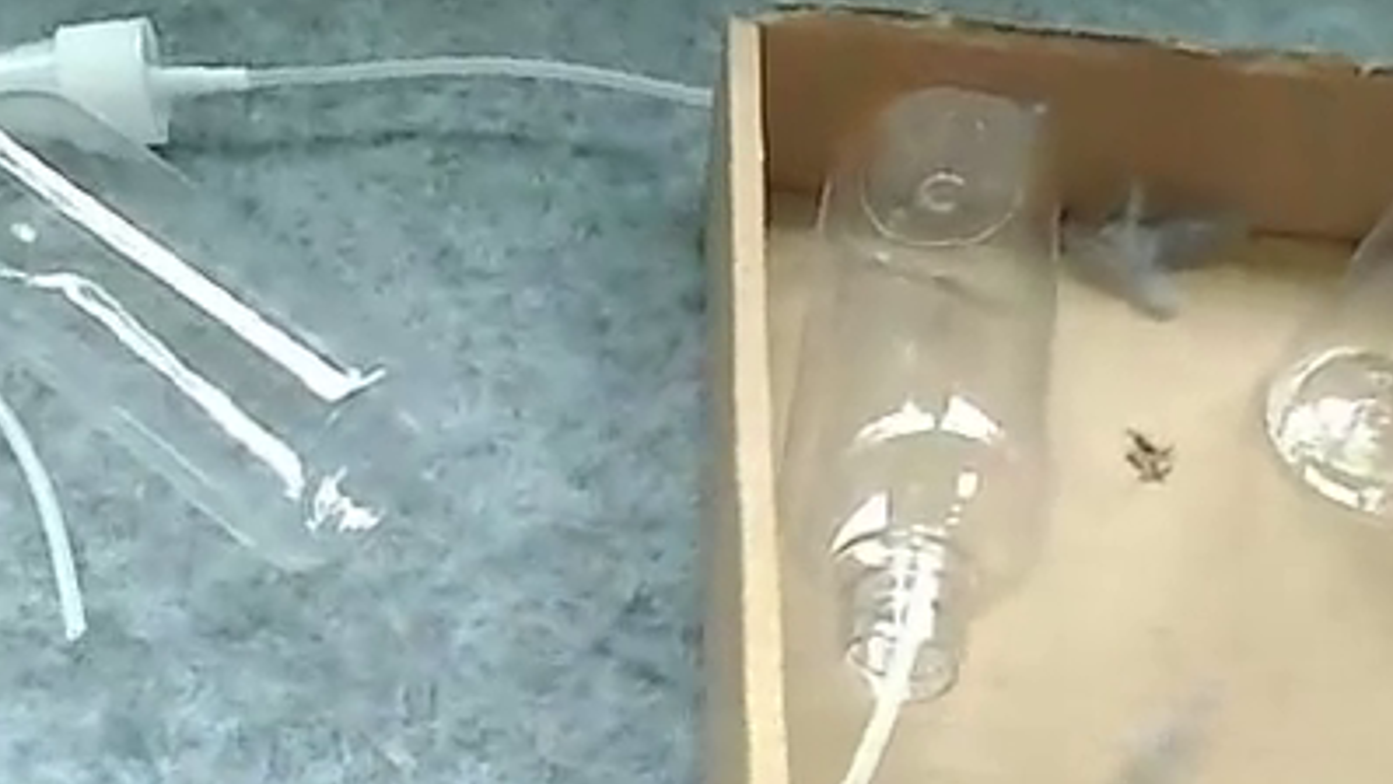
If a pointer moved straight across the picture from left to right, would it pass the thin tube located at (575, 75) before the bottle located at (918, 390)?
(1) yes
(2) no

1

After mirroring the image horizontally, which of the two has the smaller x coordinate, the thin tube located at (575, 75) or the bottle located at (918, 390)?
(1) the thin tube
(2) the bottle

2

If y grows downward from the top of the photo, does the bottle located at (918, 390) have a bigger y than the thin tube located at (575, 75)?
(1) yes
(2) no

1

